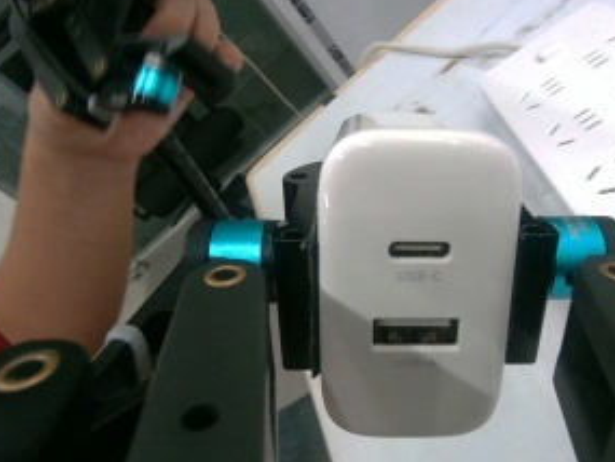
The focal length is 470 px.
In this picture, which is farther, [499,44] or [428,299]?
[499,44]

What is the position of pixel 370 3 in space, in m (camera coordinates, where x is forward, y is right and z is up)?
(2.053, 0.281, 1.016)

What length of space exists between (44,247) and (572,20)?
1.197ft

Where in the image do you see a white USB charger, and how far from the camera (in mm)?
(419, 279), 77 mm

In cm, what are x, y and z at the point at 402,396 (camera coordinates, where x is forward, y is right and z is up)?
(8.3, 1.7, -3.0)

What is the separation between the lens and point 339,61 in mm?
2211

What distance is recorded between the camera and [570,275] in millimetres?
81

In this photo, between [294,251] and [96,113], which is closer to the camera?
[294,251]

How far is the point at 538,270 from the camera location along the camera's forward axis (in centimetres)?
8.0

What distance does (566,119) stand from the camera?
0.220 meters

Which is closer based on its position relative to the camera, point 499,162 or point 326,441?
point 499,162

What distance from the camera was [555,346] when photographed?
0.184 meters

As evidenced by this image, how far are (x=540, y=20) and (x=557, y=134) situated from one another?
0.192 m

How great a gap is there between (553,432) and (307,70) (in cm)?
230.8

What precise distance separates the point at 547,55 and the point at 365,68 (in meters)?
0.299

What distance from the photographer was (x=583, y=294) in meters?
0.068

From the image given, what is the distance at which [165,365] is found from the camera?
5.7 cm

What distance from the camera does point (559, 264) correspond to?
3.17 inches
